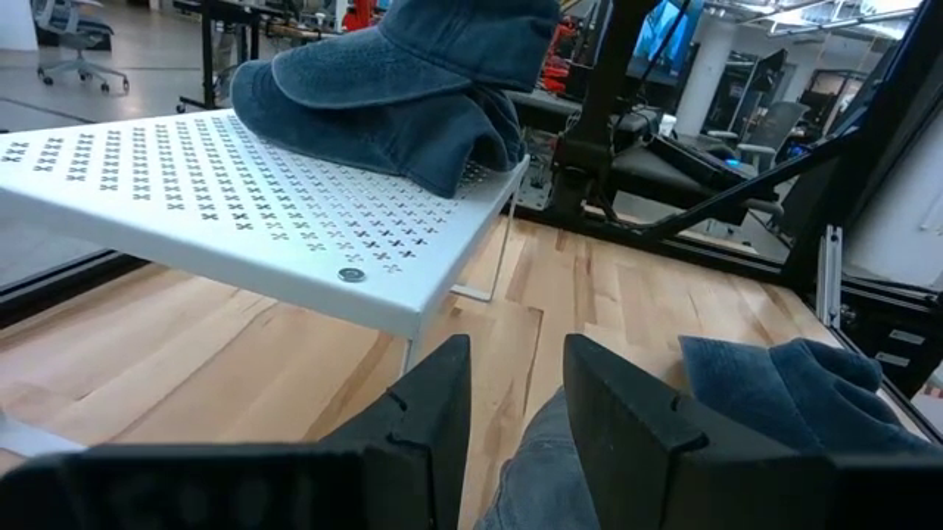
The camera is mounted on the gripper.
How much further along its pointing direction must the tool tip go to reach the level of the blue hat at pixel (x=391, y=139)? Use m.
approx. 0.217 m
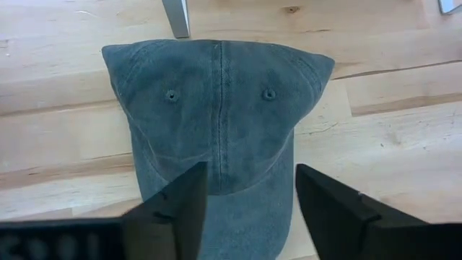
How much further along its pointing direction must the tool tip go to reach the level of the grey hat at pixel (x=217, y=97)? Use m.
approx. 0.046 m
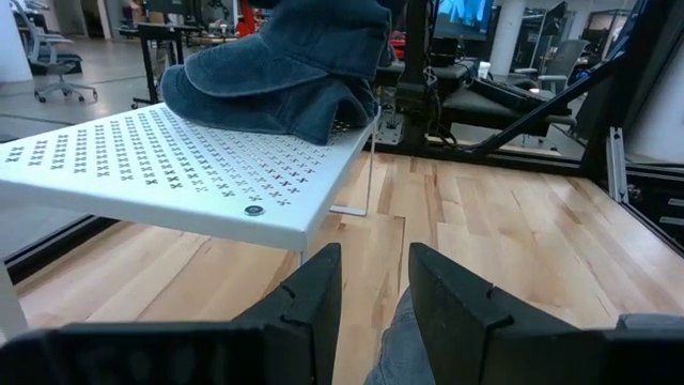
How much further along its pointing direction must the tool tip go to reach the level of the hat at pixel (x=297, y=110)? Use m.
approx. 0.215 m
